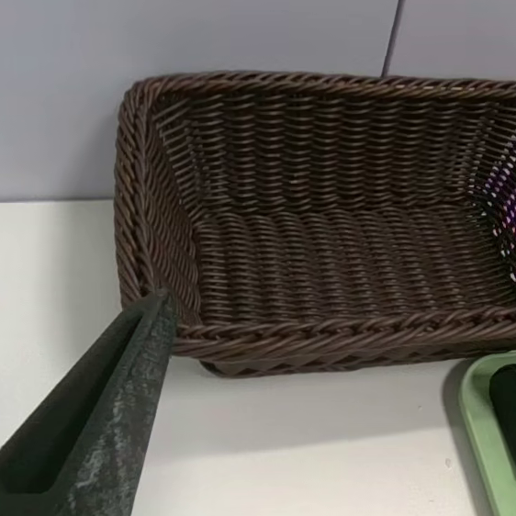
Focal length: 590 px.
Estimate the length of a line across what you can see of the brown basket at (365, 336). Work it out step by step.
Physical span ≈ 18.7 cm
Edges: (377, 79), (392, 364)
Span in pixels = sqrt((392 - 377)^2 + (364 - 79)^2) = 285 px
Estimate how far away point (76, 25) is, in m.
0.332
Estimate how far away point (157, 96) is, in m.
0.354
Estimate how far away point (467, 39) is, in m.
0.384
